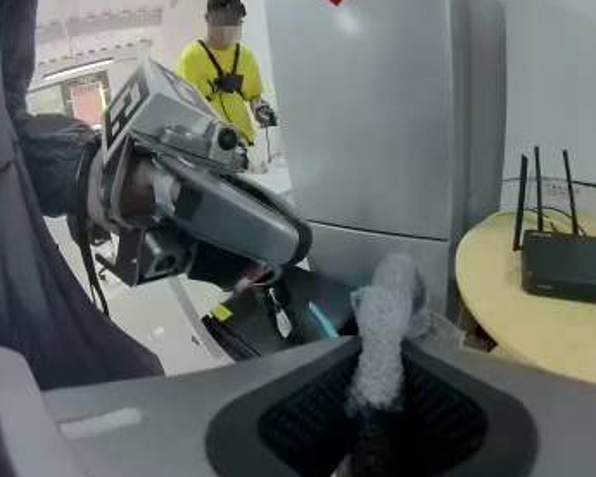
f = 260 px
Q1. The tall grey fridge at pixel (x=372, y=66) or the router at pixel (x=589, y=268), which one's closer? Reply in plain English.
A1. For the router at pixel (x=589, y=268) versus the tall grey fridge at pixel (x=372, y=66), closer to the camera is the router.

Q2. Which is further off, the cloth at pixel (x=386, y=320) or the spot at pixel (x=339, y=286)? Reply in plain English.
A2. Ranking the cloth at pixel (x=386, y=320) and the spot at pixel (x=339, y=286) by depth, the farther comes out as the spot at pixel (x=339, y=286).

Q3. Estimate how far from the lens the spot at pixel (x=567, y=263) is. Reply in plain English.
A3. The depth at the spot at pixel (x=567, y=263) is 29.6 cm.

